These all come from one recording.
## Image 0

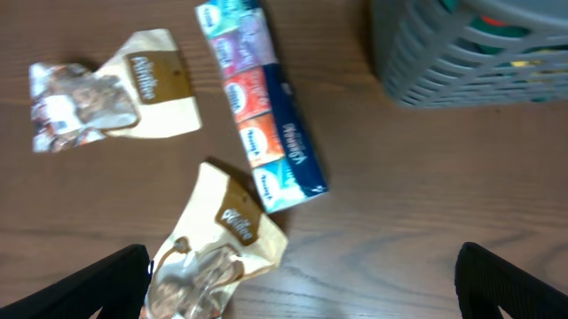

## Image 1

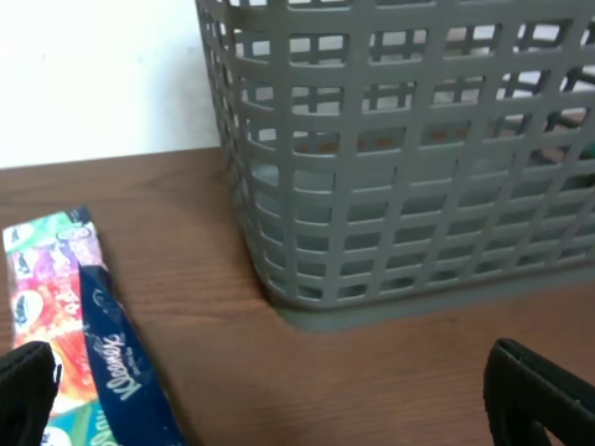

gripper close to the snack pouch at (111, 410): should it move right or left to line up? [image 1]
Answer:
left
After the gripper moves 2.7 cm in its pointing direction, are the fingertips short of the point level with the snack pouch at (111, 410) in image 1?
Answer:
Yes.
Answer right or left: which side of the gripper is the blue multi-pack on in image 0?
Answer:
left
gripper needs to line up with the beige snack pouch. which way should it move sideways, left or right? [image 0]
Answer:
left
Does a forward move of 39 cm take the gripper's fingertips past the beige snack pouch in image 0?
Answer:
Yes.
